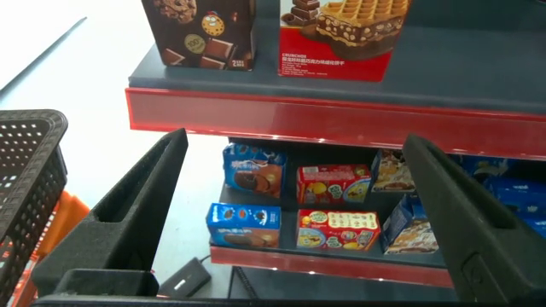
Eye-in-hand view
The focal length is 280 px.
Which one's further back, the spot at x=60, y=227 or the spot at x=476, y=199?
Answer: The spot at x=60, y=227.
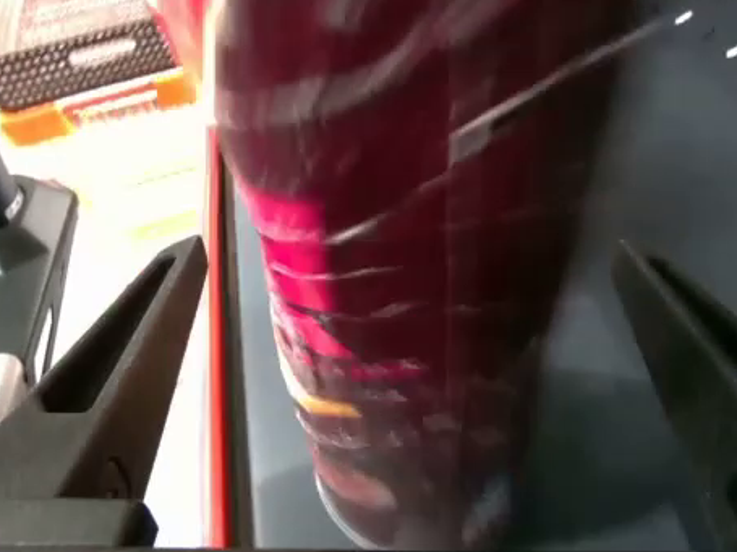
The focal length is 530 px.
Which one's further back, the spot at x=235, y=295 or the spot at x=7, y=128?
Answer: The spot at x=7, y=128.
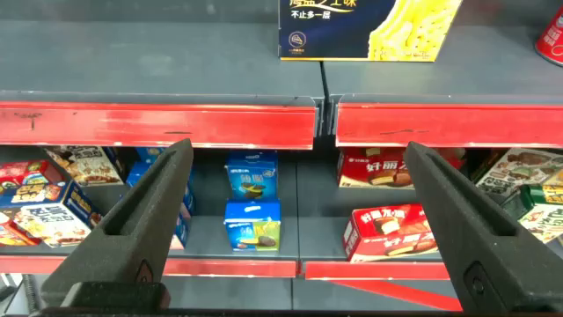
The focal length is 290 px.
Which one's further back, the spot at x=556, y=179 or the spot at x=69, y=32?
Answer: The spot at x=556, y=179.
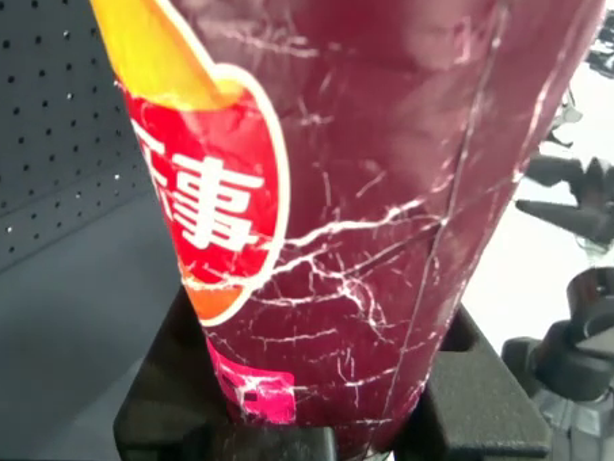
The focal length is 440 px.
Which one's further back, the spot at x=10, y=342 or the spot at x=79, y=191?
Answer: The spot at x=79, y=191.
